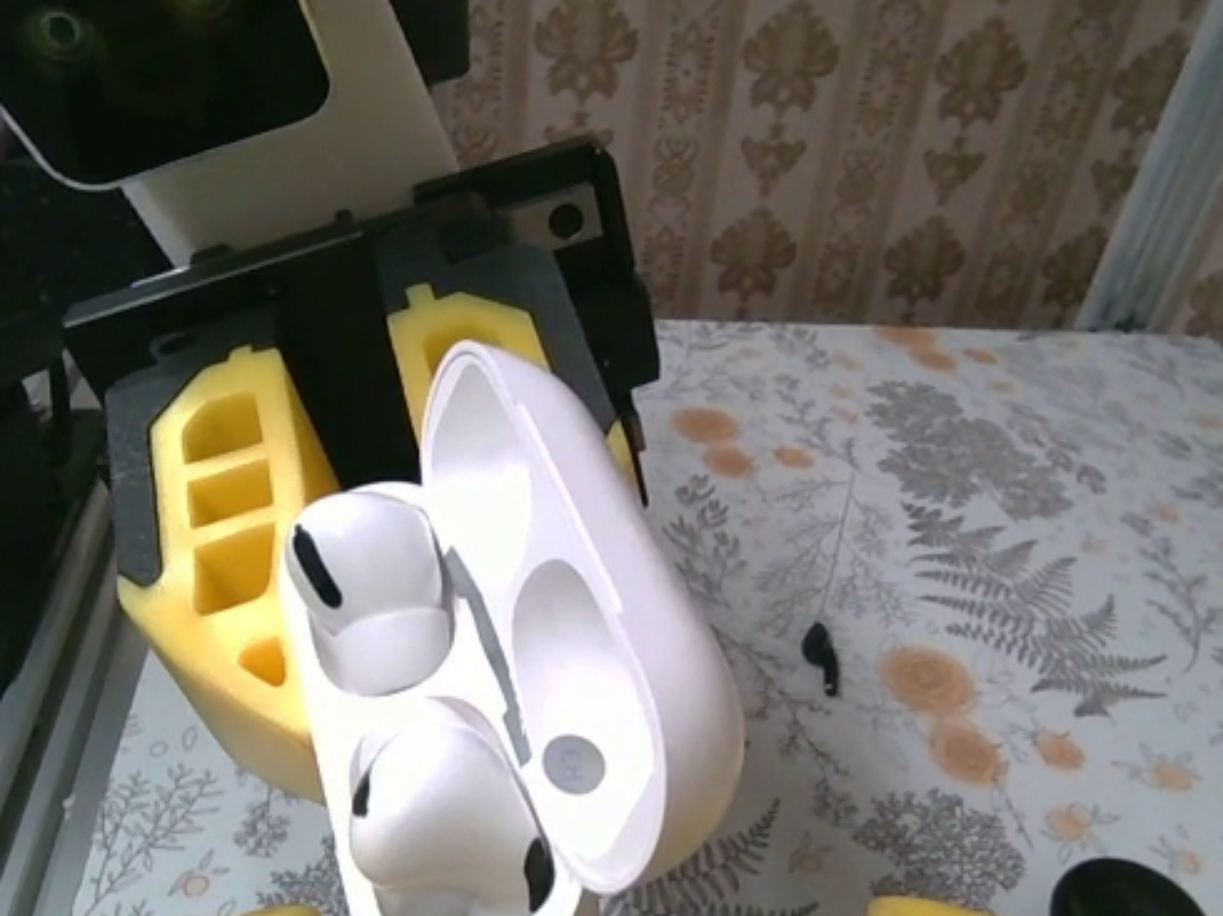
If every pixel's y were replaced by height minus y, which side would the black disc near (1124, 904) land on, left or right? Right
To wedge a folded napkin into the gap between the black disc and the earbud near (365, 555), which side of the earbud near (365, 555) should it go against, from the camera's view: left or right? Right
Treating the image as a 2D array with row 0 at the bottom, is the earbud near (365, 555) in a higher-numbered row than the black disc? Yes
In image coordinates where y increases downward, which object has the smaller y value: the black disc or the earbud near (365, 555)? The earbud
